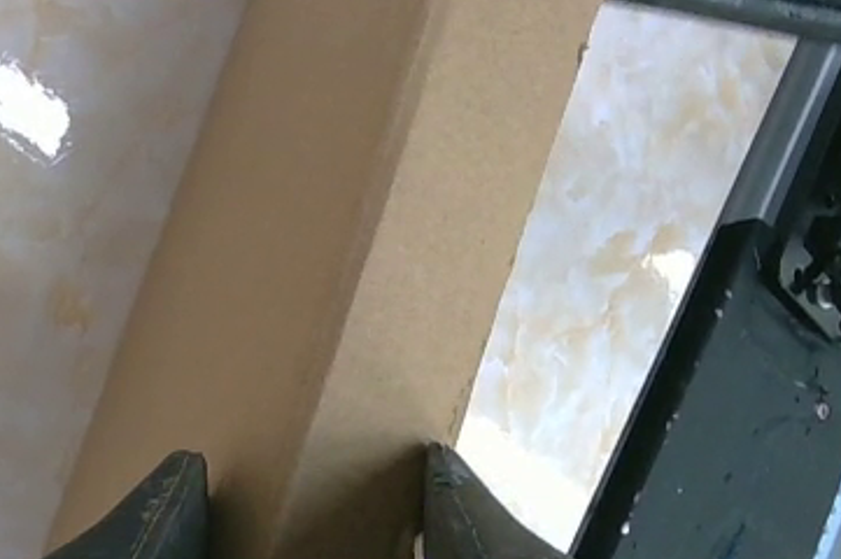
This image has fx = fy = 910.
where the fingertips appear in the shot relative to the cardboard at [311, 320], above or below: Below.
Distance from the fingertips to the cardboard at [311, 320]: 2.6cm.
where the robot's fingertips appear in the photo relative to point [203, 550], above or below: Above.
